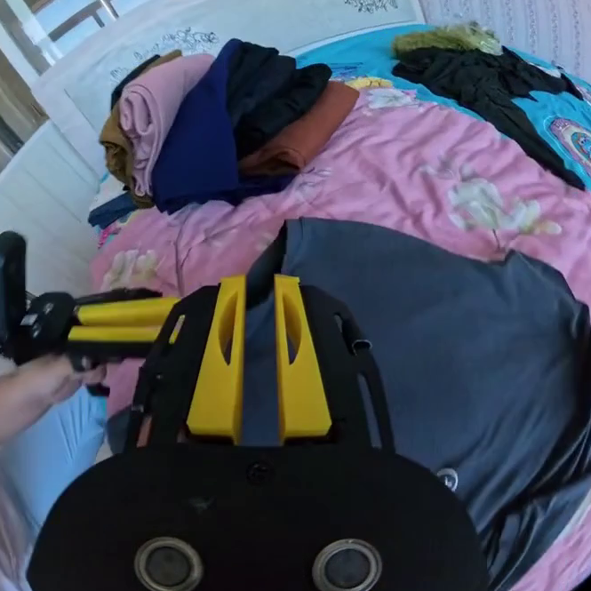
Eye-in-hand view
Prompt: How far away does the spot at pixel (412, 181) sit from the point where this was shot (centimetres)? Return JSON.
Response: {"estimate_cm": 28.4}

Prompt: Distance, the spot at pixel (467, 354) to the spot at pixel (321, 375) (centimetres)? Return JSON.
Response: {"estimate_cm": 18.5}

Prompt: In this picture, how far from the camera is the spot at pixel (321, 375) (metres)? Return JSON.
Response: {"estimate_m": 0.075}

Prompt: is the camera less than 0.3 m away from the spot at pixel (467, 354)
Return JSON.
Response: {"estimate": true}

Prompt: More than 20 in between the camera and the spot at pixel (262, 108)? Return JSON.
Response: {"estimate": false}

